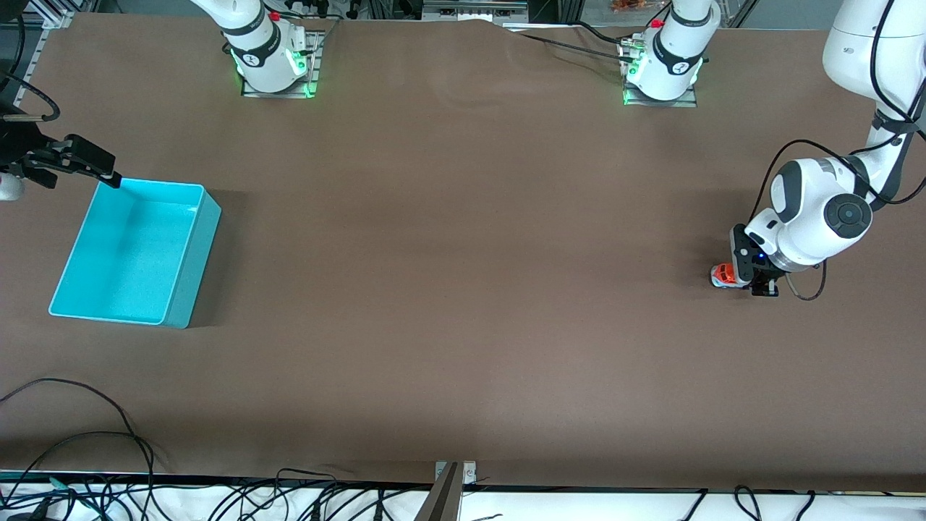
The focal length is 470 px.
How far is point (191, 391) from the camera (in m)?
1.012
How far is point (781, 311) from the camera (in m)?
1.070
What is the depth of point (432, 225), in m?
1.136
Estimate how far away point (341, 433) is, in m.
0.985
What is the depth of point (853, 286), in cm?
109.0
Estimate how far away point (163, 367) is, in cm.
103.0
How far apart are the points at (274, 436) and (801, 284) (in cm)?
122.3
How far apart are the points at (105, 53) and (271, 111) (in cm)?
51.9
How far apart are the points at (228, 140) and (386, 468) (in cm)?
89.4
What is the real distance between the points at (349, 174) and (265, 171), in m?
0.214
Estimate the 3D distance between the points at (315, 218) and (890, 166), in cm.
111.6
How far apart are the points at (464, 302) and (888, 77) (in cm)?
80.2
